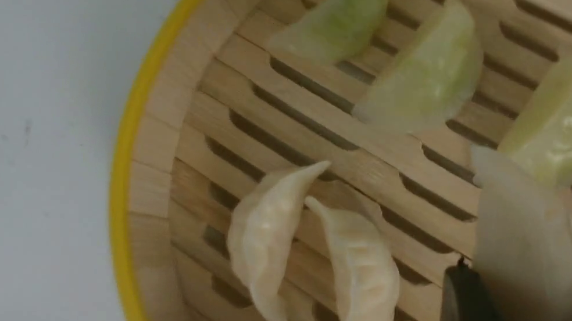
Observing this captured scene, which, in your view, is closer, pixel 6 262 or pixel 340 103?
pixel 340 103

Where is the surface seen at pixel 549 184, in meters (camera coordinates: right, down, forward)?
(0.088, 0.008, 0.172)

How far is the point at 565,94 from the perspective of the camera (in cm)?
17.8

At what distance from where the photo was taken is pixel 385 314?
0.18 meters

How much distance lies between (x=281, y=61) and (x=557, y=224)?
13.4 cm

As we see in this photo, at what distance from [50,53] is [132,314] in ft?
0.57

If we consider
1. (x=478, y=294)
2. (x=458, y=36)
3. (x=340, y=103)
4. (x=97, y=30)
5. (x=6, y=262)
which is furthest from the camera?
(x=97, y=30)

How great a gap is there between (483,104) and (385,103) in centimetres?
3.9

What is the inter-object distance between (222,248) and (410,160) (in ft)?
0.27

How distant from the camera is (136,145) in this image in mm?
190

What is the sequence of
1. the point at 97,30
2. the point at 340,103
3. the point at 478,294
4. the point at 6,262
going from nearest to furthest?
the point at 478,294 → the point at 340,103 → the point at 6,262 → the point at 97,30

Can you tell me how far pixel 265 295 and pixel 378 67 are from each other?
3.86 inches

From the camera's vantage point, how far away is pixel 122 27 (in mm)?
283

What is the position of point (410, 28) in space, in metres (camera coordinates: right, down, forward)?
(0.050, -0.053, 0.209)

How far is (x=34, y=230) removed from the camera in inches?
10.40

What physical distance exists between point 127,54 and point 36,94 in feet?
0.17

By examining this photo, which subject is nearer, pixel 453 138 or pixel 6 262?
pixel 453 138

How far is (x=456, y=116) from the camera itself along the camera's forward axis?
19.6cm

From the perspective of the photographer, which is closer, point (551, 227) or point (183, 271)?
point (551, 227)

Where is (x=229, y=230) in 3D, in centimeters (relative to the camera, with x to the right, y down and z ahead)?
(-2.0, 2.5, 19.2)

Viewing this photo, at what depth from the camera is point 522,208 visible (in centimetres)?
11.4

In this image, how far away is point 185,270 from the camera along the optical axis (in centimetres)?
20.9

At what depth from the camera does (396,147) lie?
201mm
